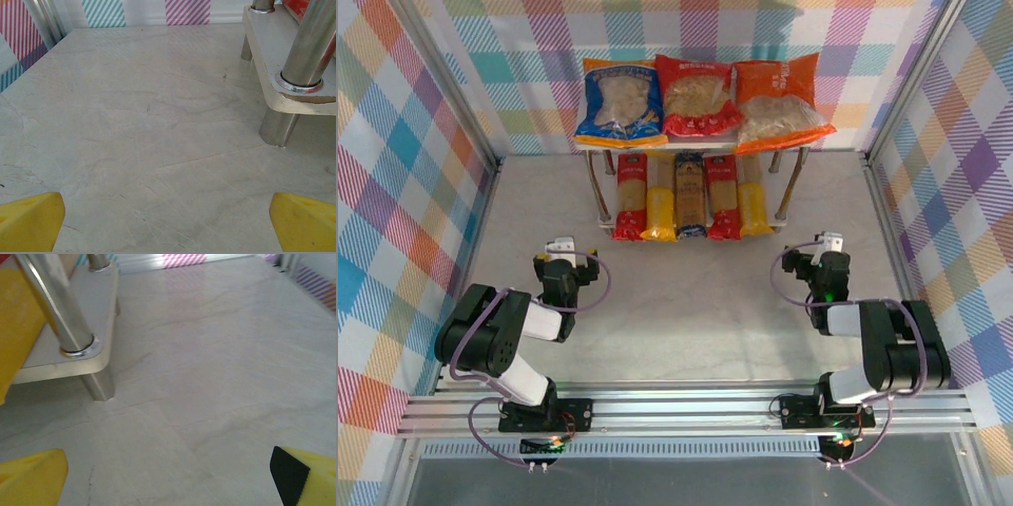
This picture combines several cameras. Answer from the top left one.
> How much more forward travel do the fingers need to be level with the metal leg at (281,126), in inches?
That'd be 3.5 in.
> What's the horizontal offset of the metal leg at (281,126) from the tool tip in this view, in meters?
For the metal leg at (281,126): 0.098 m right.
